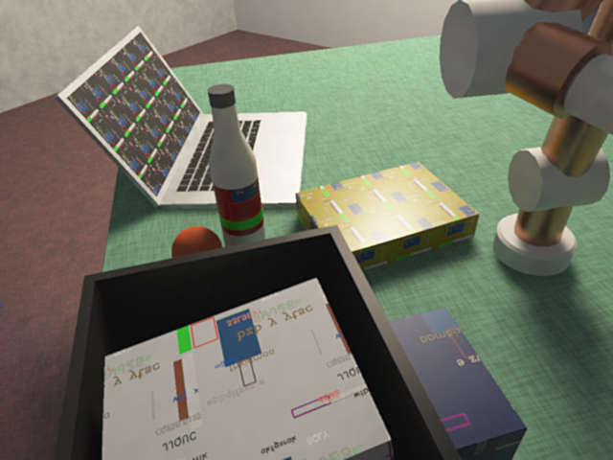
**Which lies at the greater depth: the laptop at x=175, y=130 or the box at x=460, y=386?**
The laptop

**Give me the depth of the spot at x=158, y=358.**
36.0cm

**What's the z-distance of the bottle at x=234, y=172 from the camera?**
55.4cm

**which is nearer, the spot at x=157, y=112 or the spot at x=412, y=203**
The spot at x=412, y=203

**Any idea how far the laptop at x=175, y=130 is from the box at x=460, y=386?**
68.4cm

**Estimate depth: the spot at x=351, y=114.**
98.8cm

**Tell me if the spot at x=397, y=387 is farther away than the spot at x=450, y=328. Reply YES or NO.**
NO

